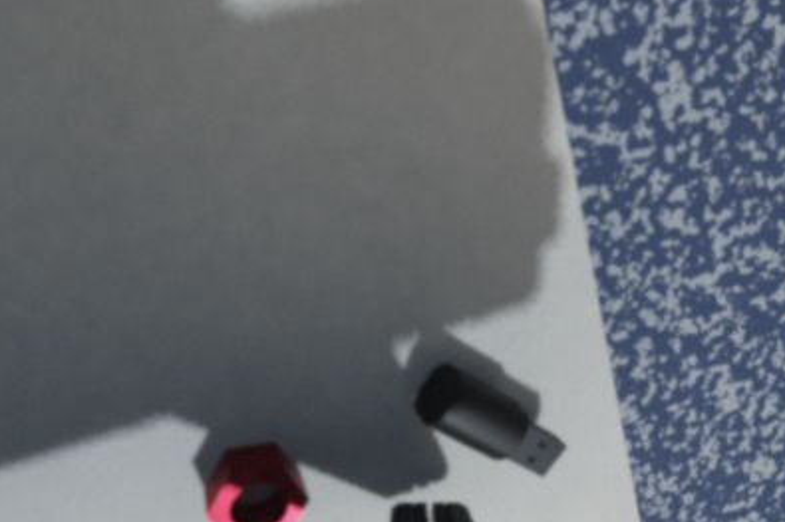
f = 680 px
**Question:** Give the lateral move that would center the gripper on the plug. [meters]
**Answer:** About 0.009 metres to the right.

**Question:** Which way is the nut, left or right of the gripper jaws?
**Answer:** Left.

**Question:** what correction lines the end effector up with the surface at (434, 465)? horizontal and vertical
[meters]
**Answer:** 0.001 metres to the right and 0.005 metres up, roughly.

